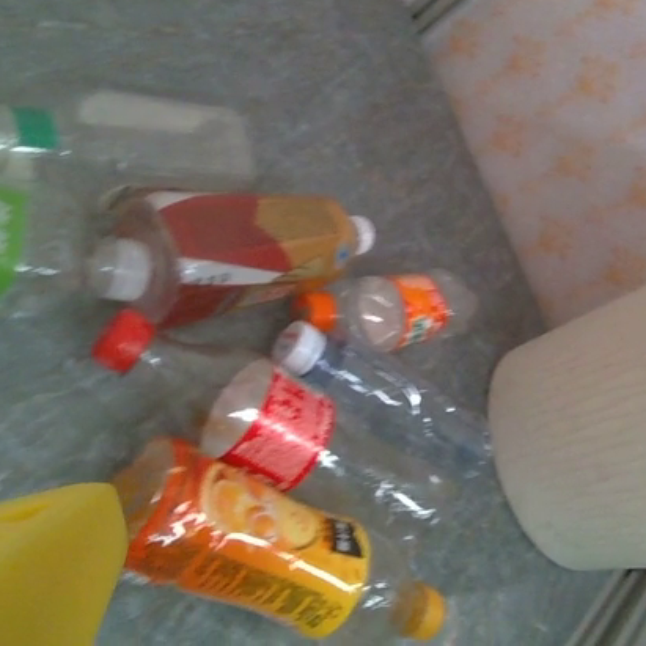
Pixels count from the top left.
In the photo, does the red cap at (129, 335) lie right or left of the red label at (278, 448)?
left
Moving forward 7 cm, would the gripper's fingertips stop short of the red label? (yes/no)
yes
